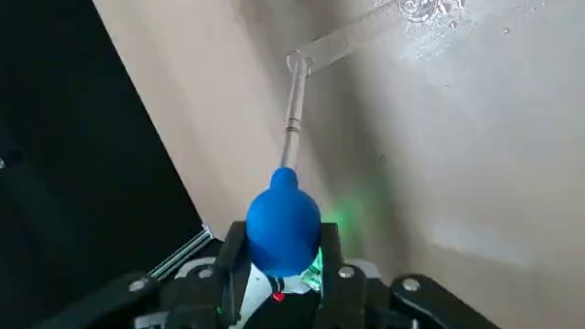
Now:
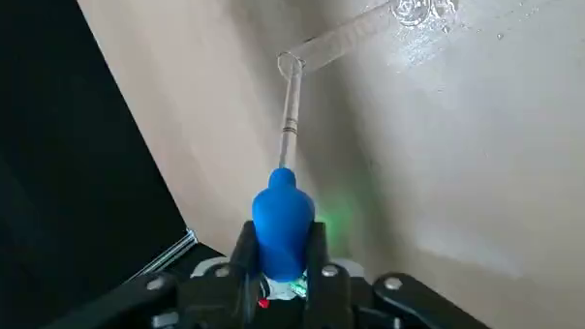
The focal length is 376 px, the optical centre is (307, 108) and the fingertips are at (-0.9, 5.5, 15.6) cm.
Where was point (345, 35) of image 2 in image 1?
[352, 33]
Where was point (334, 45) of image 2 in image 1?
[341, 43]
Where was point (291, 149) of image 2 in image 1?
[293, 148]
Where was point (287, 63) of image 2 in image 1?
[293, 62]
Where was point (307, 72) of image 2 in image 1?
[315, 70]
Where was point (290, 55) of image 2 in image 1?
[298, 54]
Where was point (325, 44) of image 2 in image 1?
[333, 42]
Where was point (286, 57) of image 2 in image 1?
[294, 56]
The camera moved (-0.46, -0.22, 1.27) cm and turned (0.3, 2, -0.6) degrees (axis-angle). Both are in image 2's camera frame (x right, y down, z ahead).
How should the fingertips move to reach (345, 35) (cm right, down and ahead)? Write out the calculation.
Match in image 1: (352, 33)
Lens distortion: small
With the camera's turn undone = (352, 33) rotated by (-0.3, -2, 0.6) degrees = (339, 36)
Shift in x = 339 − 345 = -6 px, too small to triangulate
Depth ≈ 38.5 cm
Right of the camera = (x − centre x) × depth ÷ focal length = (345 − 307) × 38.5 ÷ 376 = 3.9 cm
Down from the camera = (y − centre y) × depth ÷ focal length = (35 − 108) × 38.5 ÷ 376 = -7.5 cm
From the fingertips = (right, down, depth) − fingertips = (3.9, -7.5, 38.5) − (-0.9, 5.5, 15.6) = (4.8, -13.0, 22.9) cm
Between the fingers? no
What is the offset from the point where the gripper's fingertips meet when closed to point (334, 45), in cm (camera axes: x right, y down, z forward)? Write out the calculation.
Match in image 1: (341, 43)
Lens distortion: small
With the camera's turn undone = (341, 43) rotated by (-0.3, -2, 0.6) degrees = (328, 45)
Shift in x = 328 − 334 = -6 px, too small to triangulate
Depth ≈ 36.9 cm
Right of the camera = (x − centre x) × depth ÷ focal length = (334 − 307) × 36.9 ÷ 376 = 2.6 cm
Down from the camera = (y − centre y) × depth ÷ focal length = (45 − 108) × 36.9 ÷ 376 = -6.2 cm
From the fingertips = (right, down, depth) − fingertips = (2.6, -6.2, 36.9) − (-0.9, 5.5, 15.6) = (3.5, -11.7, 21.3) cm
Between the fingers? no
